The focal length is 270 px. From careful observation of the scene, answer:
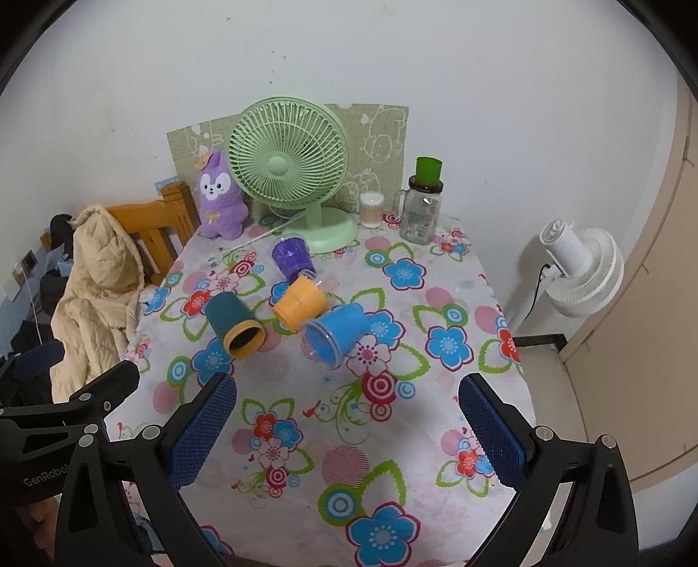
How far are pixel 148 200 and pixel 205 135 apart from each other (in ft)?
0.981

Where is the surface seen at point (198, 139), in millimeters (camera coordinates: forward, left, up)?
(516, 375, 401)

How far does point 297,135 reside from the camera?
1.135 ft

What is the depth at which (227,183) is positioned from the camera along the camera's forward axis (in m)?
0.539

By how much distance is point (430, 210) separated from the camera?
0.516 metres

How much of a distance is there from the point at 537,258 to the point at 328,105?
0.822 m

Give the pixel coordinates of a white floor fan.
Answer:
(580, 271)

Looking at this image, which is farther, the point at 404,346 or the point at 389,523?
the point at 404,346

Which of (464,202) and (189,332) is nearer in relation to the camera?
(189,332)

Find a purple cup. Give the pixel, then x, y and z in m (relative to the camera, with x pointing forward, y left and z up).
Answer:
(293,258), at (0.471, 0.095, 0.070)

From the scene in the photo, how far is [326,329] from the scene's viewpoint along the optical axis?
34.2 centimetres

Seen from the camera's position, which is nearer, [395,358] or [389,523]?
[389,523]

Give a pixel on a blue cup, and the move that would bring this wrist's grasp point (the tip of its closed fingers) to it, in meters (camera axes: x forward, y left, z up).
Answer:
(338, 332), offset (0.223, 0.012, -0.008)

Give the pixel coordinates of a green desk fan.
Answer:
(290, 166)

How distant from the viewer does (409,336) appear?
418 millimetres

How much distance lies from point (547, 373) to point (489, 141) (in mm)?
1210

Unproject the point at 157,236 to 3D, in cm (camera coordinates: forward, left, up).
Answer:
(67.9, 59.8, 19.6)

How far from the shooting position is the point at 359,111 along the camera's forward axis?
492 mm

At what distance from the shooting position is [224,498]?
0.805 feet

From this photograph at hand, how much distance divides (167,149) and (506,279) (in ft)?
3.790

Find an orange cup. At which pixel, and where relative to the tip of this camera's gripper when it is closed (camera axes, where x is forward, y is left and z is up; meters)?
(300, 303), offset (0.268, 0.071, 0.028)

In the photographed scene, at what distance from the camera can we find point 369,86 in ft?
1.469
